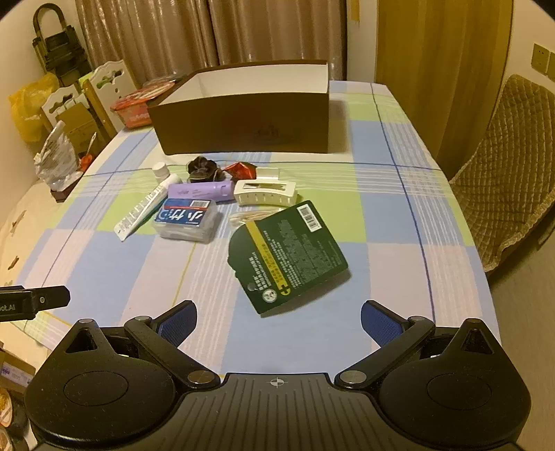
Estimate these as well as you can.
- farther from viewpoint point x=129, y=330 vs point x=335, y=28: point x=335, y=28
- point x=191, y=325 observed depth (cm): 11.9
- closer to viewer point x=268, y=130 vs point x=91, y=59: point x=268, y=130
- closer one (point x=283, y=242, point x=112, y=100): point x=283, y=242
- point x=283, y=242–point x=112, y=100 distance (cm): 135.2
